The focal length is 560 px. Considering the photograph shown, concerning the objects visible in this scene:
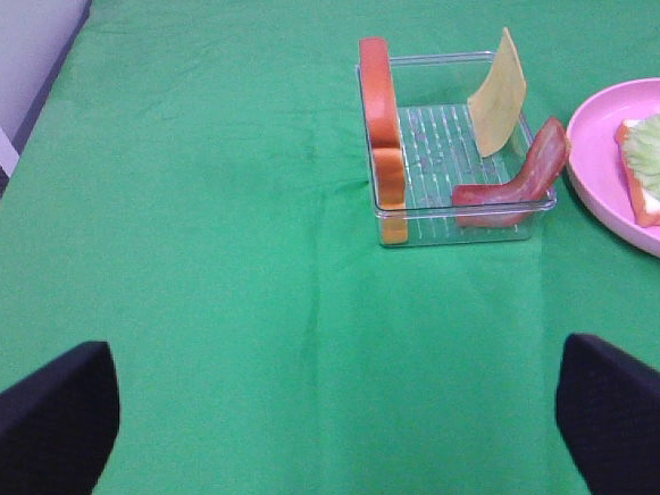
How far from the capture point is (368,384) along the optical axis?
0.38m

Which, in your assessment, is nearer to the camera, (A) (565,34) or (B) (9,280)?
(B) (9,280)

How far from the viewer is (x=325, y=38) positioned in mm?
628

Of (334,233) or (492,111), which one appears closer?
(334,233)

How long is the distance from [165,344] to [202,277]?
0.194 feet

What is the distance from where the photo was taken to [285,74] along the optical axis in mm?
591

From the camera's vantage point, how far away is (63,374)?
0.10 meters

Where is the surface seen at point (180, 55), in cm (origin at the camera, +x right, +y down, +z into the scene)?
(-16.6, -21.3, 61.9)

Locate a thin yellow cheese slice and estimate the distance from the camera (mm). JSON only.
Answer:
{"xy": [498, 90], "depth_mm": 488}

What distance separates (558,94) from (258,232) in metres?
0.33

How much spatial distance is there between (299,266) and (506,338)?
16.1 cm

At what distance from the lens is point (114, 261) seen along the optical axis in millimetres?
448

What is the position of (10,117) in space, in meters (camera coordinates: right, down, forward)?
(-0.325, -0.133, 0.576)

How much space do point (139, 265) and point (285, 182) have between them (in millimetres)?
141

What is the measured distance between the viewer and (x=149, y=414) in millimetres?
371

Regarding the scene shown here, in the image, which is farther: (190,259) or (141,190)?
(141,190)

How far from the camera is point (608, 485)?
10.4 centimetres

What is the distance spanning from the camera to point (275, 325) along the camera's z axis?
1.333 ft
